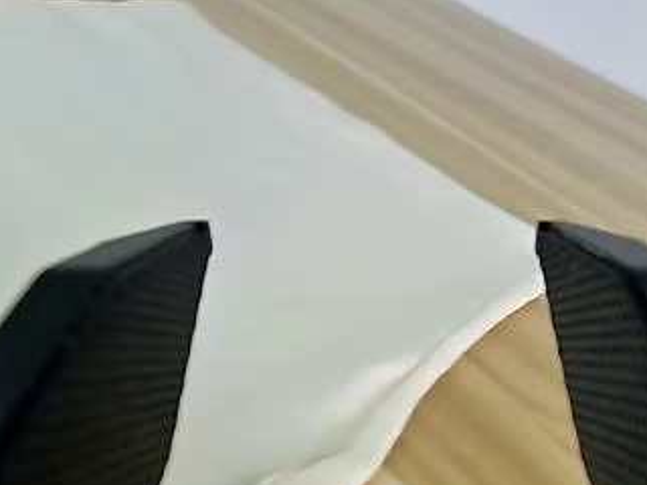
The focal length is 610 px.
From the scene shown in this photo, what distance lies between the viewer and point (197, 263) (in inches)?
3.82

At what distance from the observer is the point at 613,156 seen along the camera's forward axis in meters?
0.41

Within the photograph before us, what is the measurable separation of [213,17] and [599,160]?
268 mm

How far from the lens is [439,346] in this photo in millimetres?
235

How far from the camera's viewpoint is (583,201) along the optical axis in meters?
0.35

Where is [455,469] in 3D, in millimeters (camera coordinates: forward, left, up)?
(198, -41, -70)

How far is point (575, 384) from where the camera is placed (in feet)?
0.29

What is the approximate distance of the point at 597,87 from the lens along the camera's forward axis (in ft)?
1.61

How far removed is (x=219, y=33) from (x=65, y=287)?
336 mm

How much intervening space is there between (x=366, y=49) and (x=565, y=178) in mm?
159

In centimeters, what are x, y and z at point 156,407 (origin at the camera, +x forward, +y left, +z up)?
(8.5, 2.3, -2.2)

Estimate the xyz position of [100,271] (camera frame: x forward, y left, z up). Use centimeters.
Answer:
(7.1, 2.6, -0.3)

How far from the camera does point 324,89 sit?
1.185 feet

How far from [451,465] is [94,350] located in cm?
15.8

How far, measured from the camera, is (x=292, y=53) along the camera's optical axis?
1.263 feet

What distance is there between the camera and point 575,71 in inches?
19.81
